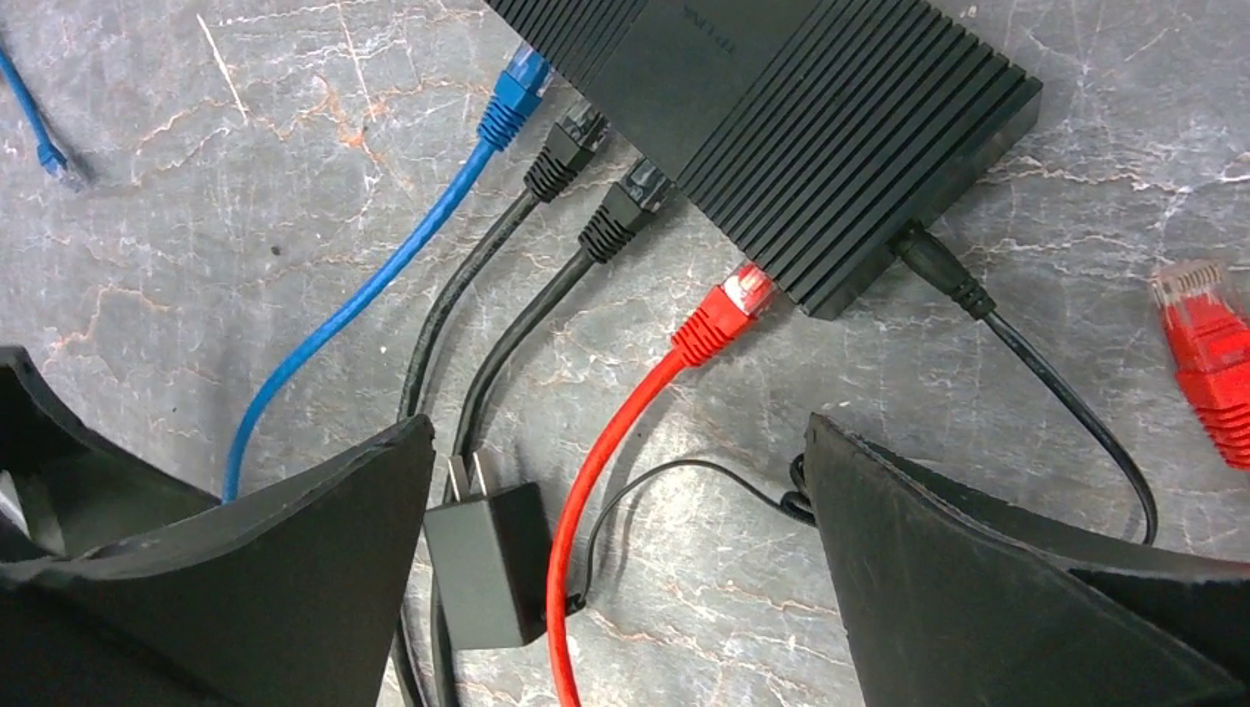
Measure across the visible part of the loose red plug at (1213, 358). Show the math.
Actual size ≈ 4.4 cm
Edge pixels: (1190, 263), (1242, 470)
Apparent size = √((1242 - 1190)² + (470 - 263)²) = 213 px
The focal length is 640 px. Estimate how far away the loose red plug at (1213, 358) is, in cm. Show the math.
Depth = focal length · actual size / apparent size = 640 · 4.4 / 213 = 13.2 cm
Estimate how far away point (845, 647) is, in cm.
17.6
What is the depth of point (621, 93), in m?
0.168
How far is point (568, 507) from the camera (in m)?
0.202
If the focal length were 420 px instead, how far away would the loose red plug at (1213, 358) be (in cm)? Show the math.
Depth = focal length · actual size / apparent size = 420 · 4.4 / 213 = 8.7 cm
